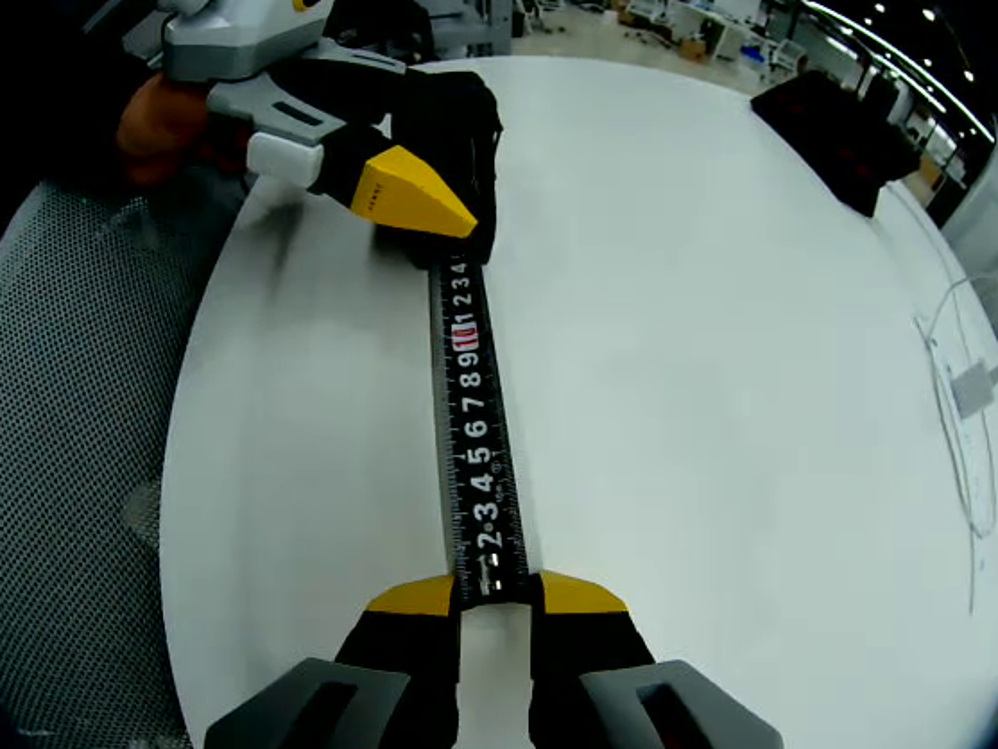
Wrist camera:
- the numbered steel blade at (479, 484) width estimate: 2.3 centimeters
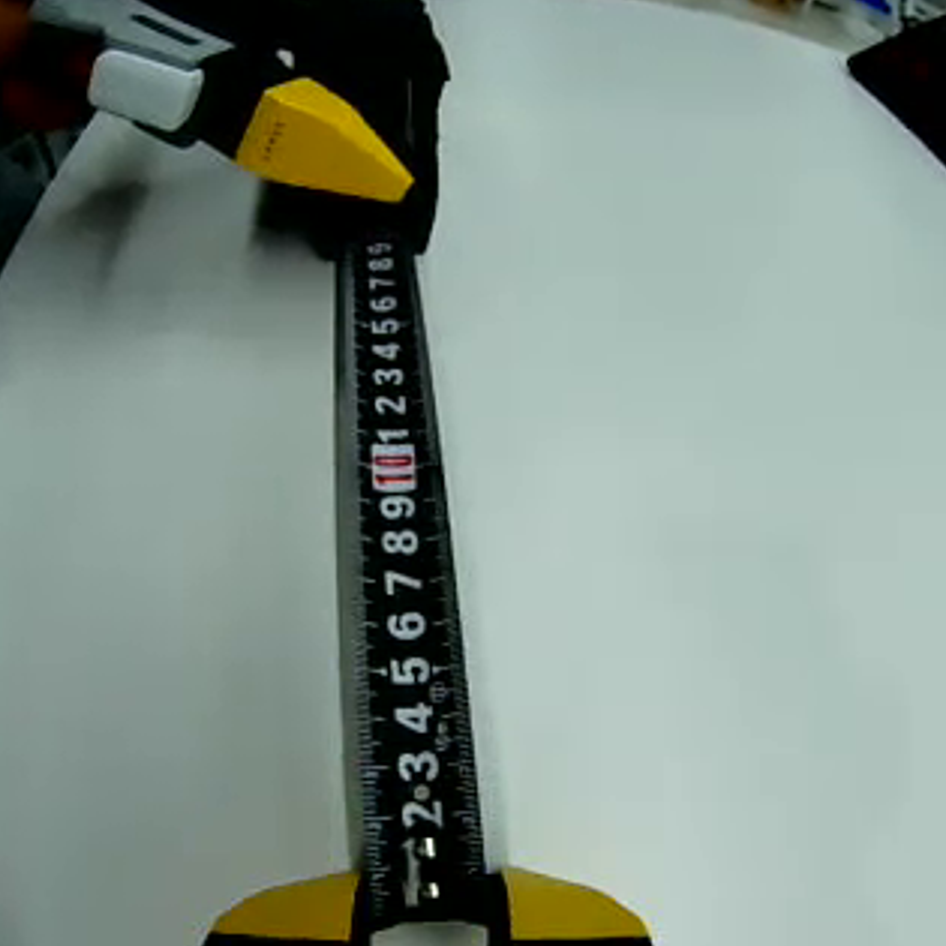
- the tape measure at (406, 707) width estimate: 2.2 centimeters
